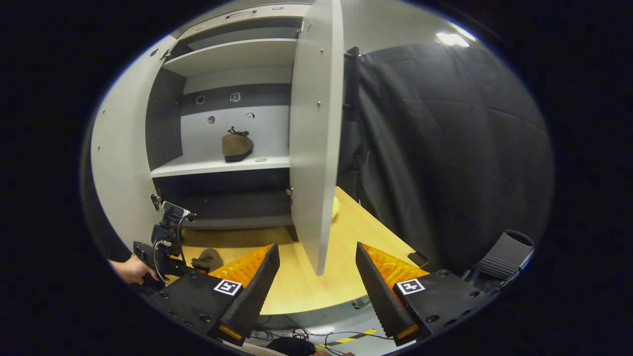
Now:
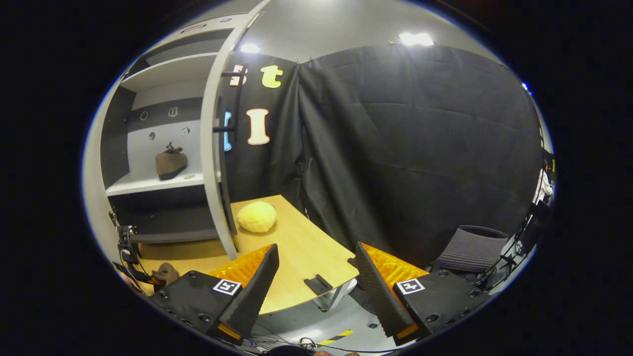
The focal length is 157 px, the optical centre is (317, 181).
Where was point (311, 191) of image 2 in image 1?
[368, 185]
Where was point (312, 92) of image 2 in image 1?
[369, 86]
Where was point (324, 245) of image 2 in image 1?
[385, 239]
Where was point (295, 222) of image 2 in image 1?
[357, 214]
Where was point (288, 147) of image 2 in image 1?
[347, 139]
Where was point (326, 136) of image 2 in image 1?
[386, 130]
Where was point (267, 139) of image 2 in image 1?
hidden
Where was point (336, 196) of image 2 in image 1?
[394, 191]
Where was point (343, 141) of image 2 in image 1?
[405, 136]
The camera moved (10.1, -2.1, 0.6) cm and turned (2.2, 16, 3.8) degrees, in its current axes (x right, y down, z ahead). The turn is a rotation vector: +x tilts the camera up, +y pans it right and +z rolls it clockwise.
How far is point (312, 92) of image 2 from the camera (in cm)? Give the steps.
Same point in image 1: (369, 86)
Lens distortion: too large to triangulate
Estimated depth ~ 102.5 cm
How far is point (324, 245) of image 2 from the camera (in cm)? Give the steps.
Same point in image 1: (385, 239)
Lens distortion: too large to triangulate
Estimated depth ~ 58.2 cm
